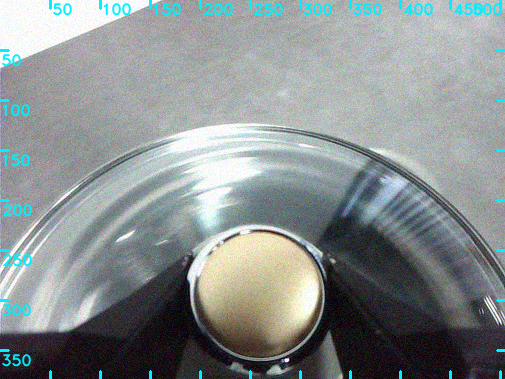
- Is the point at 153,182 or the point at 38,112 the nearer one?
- The point at 153,182
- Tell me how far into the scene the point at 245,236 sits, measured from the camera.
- About 11.0cm
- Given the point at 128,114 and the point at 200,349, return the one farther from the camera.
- The point at 128,114
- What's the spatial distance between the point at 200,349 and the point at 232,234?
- About 3.4cm
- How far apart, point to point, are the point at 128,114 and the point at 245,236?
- About 38.6cm
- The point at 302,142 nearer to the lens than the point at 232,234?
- Nope
